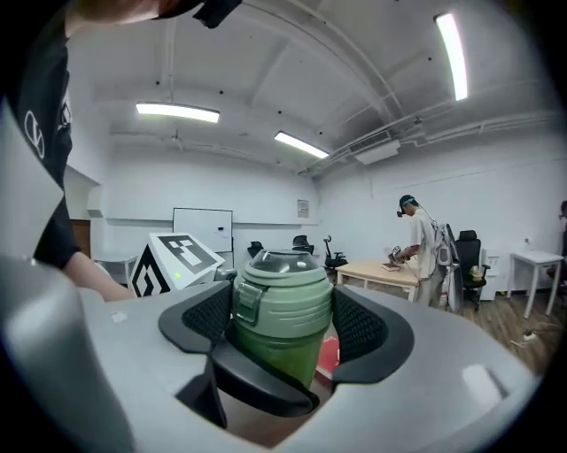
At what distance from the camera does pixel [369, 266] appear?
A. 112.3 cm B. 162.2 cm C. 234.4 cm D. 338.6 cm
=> B
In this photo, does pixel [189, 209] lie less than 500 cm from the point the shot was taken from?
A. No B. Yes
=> B
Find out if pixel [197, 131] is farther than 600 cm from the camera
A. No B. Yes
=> A
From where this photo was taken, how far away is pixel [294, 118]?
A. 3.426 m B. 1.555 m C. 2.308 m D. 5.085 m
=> C
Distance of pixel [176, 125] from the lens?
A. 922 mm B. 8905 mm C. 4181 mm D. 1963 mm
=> D
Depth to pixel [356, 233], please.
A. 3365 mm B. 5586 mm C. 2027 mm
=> A
